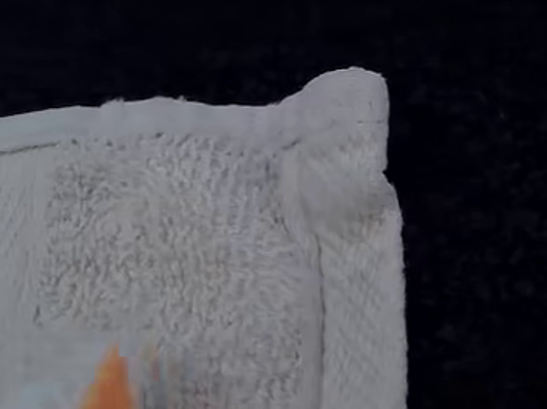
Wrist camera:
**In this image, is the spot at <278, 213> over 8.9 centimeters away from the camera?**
yes

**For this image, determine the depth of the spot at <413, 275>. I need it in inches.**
4.9 inches

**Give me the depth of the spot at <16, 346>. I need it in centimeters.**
13.3 centimeters

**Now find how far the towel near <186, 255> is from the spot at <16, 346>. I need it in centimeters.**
3.3 centimeters

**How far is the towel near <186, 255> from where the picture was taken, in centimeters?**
13.2 centimeters

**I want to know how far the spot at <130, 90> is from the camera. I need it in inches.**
5.9 inches

